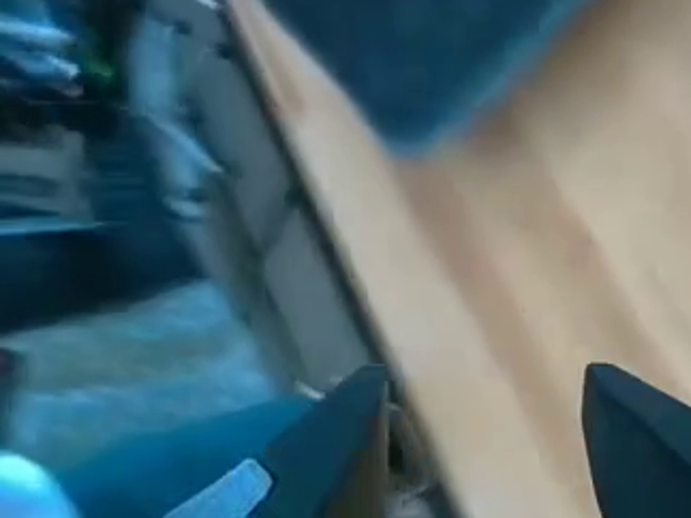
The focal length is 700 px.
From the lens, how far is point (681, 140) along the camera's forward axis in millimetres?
191

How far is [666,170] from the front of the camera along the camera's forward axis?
0.196 metres

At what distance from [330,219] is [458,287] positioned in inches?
4.27

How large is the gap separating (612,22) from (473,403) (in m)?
0.156

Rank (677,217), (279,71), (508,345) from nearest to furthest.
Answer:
(677,217), (508,345), (279,71)

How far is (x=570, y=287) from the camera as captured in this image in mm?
232

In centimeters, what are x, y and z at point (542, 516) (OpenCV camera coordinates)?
(7.5, 9.8, 25.2)

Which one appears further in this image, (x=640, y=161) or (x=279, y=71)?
(x=279, y=71)

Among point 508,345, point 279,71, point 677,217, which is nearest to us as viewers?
point 677,217

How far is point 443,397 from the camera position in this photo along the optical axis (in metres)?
0.303

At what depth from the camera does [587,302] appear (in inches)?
8.89

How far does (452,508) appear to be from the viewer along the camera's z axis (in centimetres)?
30.2

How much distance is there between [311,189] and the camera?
39.1 cm

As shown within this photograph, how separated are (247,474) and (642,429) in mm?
46

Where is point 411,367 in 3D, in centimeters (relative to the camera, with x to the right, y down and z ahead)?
(3.2, 5.1, 32.3)

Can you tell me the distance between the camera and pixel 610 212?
0.703ft

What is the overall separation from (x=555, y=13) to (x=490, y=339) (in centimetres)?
12.3

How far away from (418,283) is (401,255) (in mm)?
17

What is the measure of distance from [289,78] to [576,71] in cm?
21.3

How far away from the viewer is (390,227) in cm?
32.8

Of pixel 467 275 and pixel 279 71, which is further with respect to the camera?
pixel 279 71

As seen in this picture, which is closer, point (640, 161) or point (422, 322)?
point (640, 161)

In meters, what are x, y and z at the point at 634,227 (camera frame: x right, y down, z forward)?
(0.090, -0.010, 0.207)
